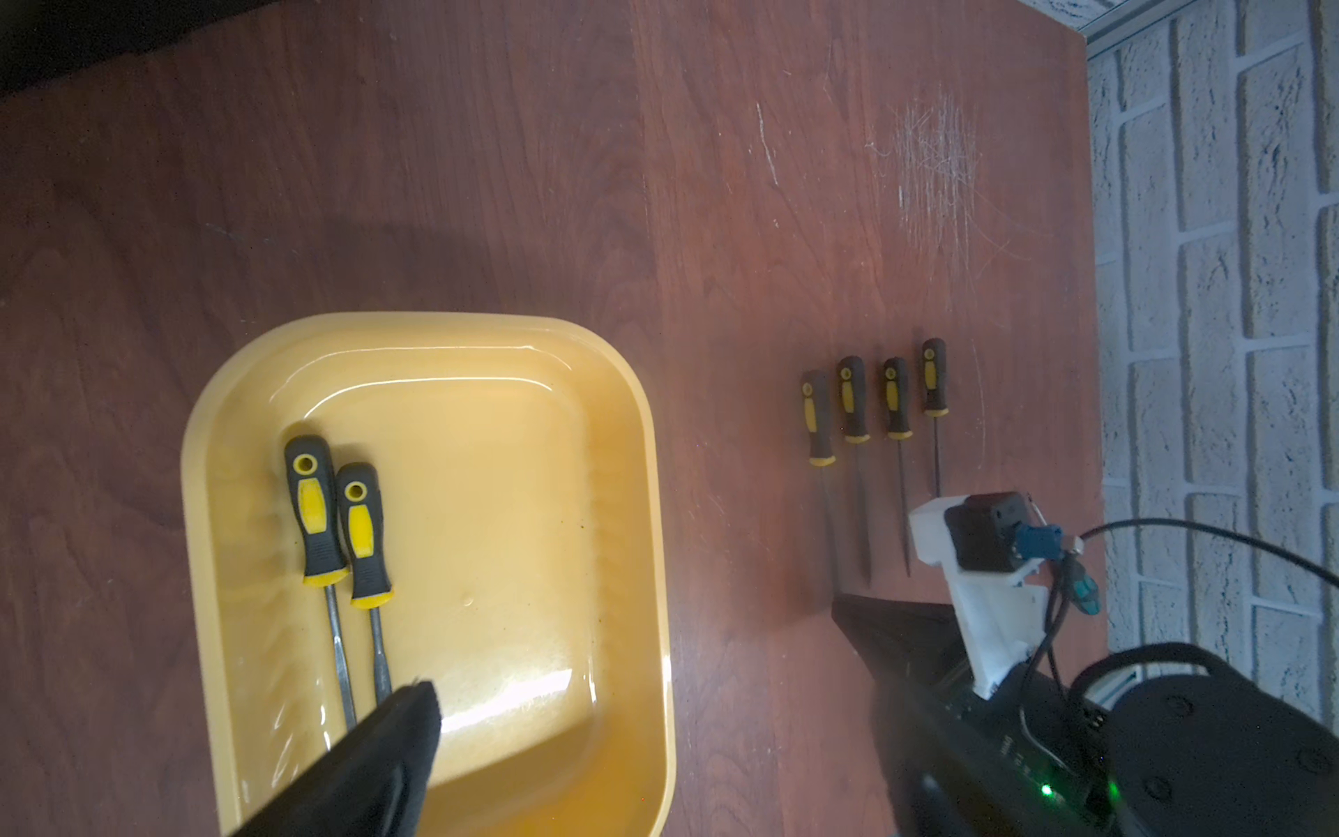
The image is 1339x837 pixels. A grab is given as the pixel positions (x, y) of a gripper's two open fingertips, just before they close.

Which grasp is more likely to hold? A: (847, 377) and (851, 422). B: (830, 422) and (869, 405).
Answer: B

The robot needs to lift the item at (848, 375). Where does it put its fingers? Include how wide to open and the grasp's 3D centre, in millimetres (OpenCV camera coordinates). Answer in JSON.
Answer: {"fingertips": [[824, 398], [870, 391]], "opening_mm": 51, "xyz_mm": [146, -24, 365]}

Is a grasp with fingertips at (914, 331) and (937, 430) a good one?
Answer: Yes

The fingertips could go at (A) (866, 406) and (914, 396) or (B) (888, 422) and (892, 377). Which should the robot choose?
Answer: A

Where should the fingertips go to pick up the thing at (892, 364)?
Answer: [[888, 347], [895, 451]]

